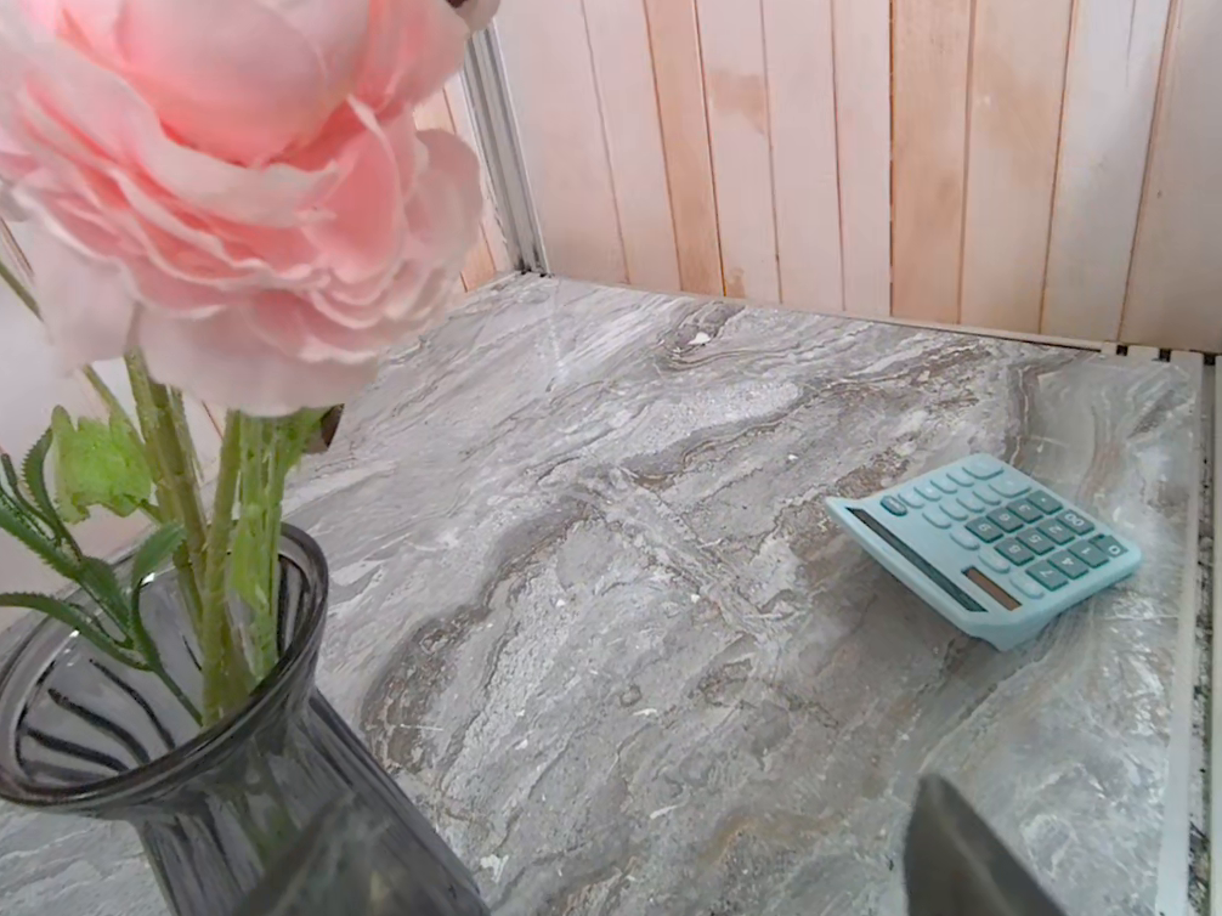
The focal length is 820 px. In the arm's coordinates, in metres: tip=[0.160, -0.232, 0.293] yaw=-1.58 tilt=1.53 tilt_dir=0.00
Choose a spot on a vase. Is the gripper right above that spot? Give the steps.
Vase: at (86, 742)
Where the gripper would land: below the image
Offset right in the image ≈ -0.177 m
Offset up in the image ≈ 0.093 m
Image right, in the arm's axes = (cos(yaw), sin(yaw)) = (cos(-1.58), sin(-1.58)) = (-0.009, -1.000)
Image up, in the arm's axes = (-sin(yaw), cos(yaw)) = (1.000, -0.009)
Move = offset right * image right + offset up * image up = -0.177 * (-0.009, -1.000) + 0.093 * (1.000, -0.009) = (0.095, 0.176) m
Target = tip + move = (0.160, -0.232) + (0.095, 0.176) = (0.255, -0.056) m
Distance to move = sqrt(0.095^2 + 0.176^2) = 0.200 m
Lined up (within 0.02 m)? 0.200 >= 0.02, so no
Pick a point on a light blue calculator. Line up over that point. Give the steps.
Light blue calculator: at (994, 550)
Where the gripper would land: below the image
Offset right in the image ≈ 0.153 m
Offset up in the image ≈ 0.289 m
Image right, in the arm's axes = (cos(yaw), sin(yaw)) = (cos(-1.58), sin(-1.58)) = (-0.009, -1.000)
Image up, in the arm's axes = (-sin(yaw), cos(yaw)) = (1.000, -0.009)
Move = offset right * image right + offset up * image up = 0.153 * (-0.009, -1.000) + 0.289 * (1.000, -0.009) = (0.288, -0.156) m
Target = tip + move = (0.160, -0.232) + (0.288, -0.156) = (0.448, -0.388) m
Distance to move = sqrt(0.288^2 + (-0.156)^2) = 0.328 m
Lined up to begin with (within 0.02 m)? 0.328 >= 0.02, so no
